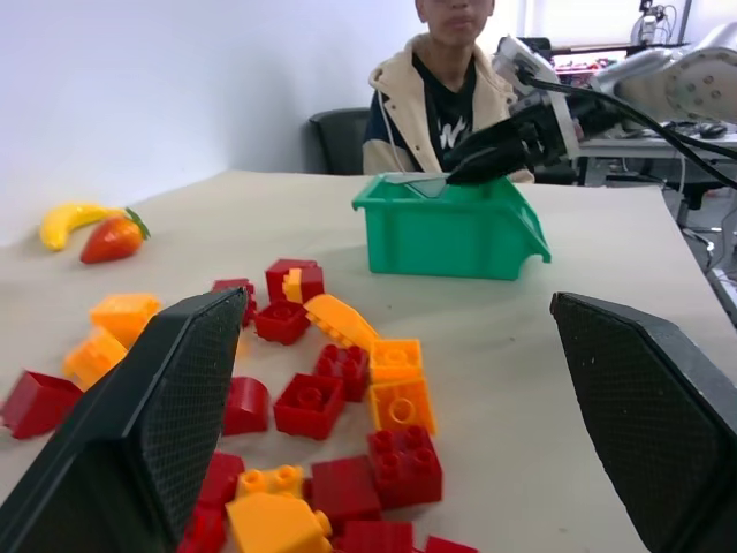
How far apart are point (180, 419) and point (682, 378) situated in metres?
0.07

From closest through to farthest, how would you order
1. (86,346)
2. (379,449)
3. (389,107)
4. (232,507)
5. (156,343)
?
(156,343) < (232,507) < (379,449) < (86,346) < (389,107)

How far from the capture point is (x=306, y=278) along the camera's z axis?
15.64 inches

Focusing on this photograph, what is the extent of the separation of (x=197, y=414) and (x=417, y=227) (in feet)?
1.17

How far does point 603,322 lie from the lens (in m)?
0.08

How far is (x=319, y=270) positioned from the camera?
0.41 meters

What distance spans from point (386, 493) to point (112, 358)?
0.19 meters

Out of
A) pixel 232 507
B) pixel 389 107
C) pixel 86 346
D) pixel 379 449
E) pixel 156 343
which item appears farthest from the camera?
pixel 389 107

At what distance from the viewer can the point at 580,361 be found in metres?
0.09

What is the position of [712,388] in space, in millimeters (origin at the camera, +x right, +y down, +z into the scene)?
(48, 16, 62)

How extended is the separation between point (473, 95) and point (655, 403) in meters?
1.02

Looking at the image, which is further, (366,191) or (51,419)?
(366,191)

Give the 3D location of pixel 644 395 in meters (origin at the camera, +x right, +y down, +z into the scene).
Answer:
(0.044, 0.019, 0.071)

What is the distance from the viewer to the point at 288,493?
0.20 metres

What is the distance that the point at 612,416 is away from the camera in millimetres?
79

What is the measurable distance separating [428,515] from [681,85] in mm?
369

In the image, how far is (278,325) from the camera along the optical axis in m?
0.34

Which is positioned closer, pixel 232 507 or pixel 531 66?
pixel 232 507

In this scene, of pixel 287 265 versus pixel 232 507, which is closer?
pixel 232 507

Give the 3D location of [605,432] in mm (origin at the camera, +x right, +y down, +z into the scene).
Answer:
(43, 28, 82)

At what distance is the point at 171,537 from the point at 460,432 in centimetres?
20.7

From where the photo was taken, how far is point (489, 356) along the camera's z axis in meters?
0.32

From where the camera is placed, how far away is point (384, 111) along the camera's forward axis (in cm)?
101.0
